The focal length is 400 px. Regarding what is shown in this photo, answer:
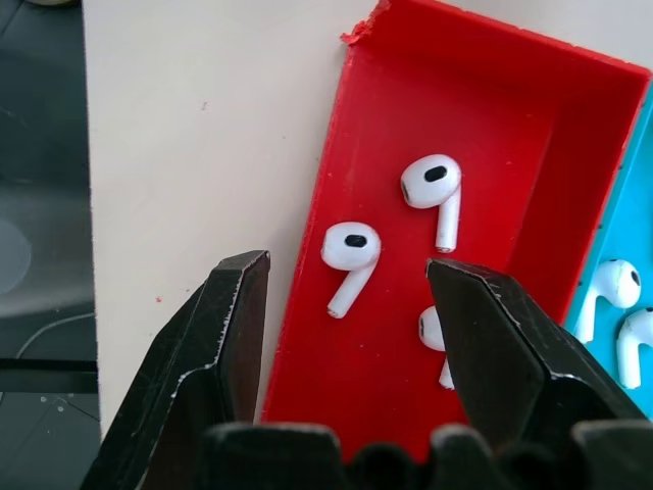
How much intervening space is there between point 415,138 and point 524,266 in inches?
2.14

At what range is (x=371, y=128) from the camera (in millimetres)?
125

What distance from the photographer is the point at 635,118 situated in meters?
0.10

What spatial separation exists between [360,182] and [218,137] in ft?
0.15

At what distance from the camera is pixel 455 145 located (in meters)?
0.13

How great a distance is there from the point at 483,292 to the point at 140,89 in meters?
0.11

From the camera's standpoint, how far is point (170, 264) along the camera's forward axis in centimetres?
13.3

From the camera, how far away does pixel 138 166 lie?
0.13 metres

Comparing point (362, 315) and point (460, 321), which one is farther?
point (362, 315)

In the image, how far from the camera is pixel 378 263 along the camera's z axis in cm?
13.3

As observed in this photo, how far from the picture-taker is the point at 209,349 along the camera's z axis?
0.06m

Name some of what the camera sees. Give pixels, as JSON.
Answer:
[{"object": "tray", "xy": [510, 112]}]

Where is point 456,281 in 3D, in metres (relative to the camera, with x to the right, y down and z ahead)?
(0.031, 0.009, 0.095)

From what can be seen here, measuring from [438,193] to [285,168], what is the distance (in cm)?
4.8

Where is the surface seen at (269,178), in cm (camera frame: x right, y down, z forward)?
(-1.7, -2.1, 12.9)

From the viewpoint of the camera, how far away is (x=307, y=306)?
0.13m

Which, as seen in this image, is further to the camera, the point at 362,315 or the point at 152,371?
the point at 362,315

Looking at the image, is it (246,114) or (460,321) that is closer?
(460,321)
